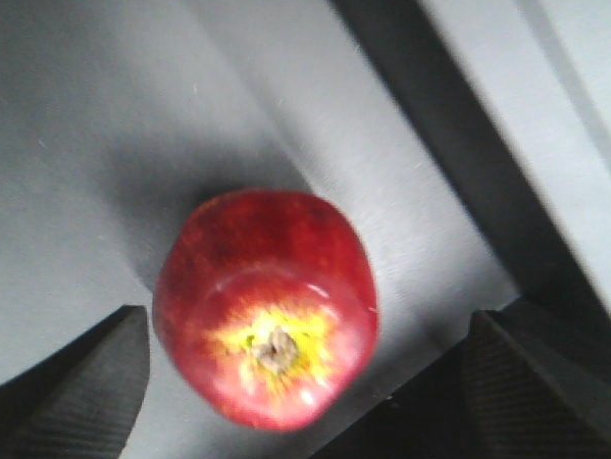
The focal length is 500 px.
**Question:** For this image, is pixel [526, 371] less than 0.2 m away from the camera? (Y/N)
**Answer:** Y.

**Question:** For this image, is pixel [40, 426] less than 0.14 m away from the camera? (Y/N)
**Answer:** Y.

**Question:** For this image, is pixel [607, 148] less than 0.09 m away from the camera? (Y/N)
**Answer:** N.

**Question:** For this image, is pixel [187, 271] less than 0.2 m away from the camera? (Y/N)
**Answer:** Y.

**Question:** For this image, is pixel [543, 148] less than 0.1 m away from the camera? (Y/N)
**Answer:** N.

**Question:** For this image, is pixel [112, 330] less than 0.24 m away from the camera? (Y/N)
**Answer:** Y.

